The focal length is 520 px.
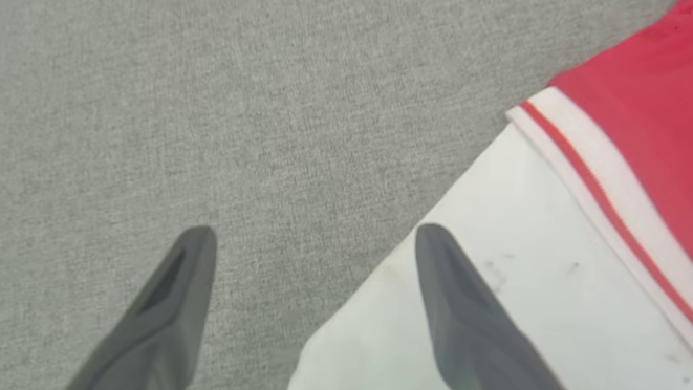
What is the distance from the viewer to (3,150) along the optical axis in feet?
0.692

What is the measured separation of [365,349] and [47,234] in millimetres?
129

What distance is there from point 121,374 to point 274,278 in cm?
9.9

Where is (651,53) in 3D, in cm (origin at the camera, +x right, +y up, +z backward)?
(10.6, 4.9, -17.9)

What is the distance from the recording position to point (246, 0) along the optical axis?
0.223m

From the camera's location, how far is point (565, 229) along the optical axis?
161 mm

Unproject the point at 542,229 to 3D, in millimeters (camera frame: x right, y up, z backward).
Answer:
(62, -11, -162)

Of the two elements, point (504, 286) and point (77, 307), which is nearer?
point (504, 286)

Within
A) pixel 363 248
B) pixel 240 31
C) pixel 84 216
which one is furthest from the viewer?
pixel 240 31

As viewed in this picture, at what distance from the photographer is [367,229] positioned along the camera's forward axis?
0.171 meters

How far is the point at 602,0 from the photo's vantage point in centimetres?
19.3

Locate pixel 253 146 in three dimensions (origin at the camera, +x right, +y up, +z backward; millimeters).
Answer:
(-35, 18, -190)

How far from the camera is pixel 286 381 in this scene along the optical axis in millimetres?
156

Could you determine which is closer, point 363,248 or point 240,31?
point 363,248

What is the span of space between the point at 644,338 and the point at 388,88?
116 mm

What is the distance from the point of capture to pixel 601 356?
5.68 inches

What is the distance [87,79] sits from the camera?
0.715 ft

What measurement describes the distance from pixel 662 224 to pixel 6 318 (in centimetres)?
22.4

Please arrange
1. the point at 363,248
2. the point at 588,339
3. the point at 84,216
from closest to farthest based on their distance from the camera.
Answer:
the point at 588,339 < the point at 363,248 < the point at 84,216

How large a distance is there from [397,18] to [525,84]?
5.7 cm

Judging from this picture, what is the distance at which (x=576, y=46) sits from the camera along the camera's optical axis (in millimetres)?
186

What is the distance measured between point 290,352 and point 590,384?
0.087 metres
